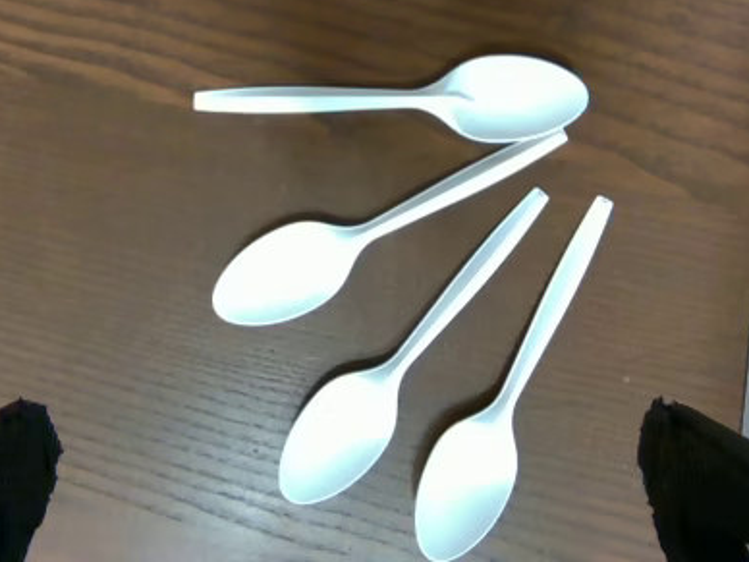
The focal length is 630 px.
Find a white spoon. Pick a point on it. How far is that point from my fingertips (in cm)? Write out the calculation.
Where the fingertips would meet: pixel (333, 436), depth ≈ 9.5 cm
White spoon: pixel (510, 97), depth ≈ 27.0 cm
Ahead = object depth - fingertip depth = 27.0 - 9.5 = 17.5 cm
Right of the fingertips ≈ 7.4 cm
Down from the fingertips ≈ -8.4 cm
Distance = sqrt(ahead^2 + right^2 + down^2) = sqrt(17.5^2 + 7.4^2 + (-8.4)^2) = 20.8 cm
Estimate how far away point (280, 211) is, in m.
0.278
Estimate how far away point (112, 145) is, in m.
0.280
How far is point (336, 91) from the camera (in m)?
0.278
